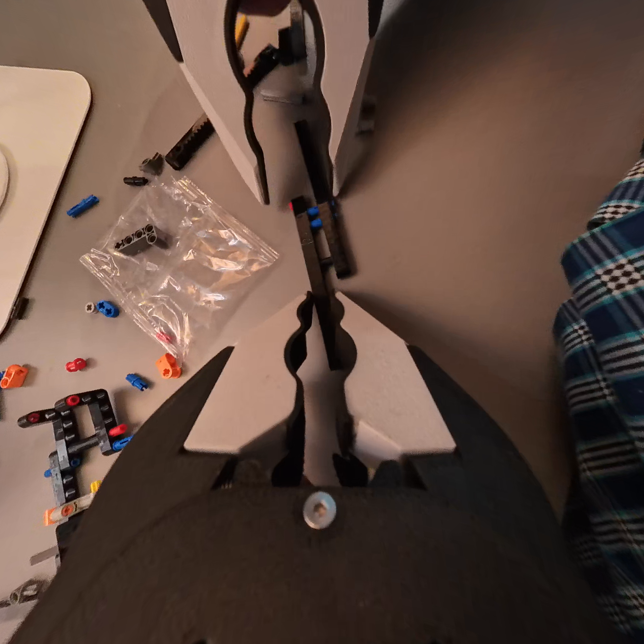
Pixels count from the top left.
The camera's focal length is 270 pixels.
> What's the distance to the spot at <565, 219> from the camera position?
0.136 m.
> Tell which is farther away: the spot at <211, 393> or the spot at <181, 20>.
The spot at <181, 20>.
> If I drew a straight line from the spot at <533, 310> to the spot at <565, 219>, how long would it be?
0.049 m.
> Of the spot at <533, 310> and the spot at <205, 401>, which lies nearer to the camera?
The spot at <205, 401>.
> How far from the camera would you say the spot at <276, 36> is?
0.184 m.
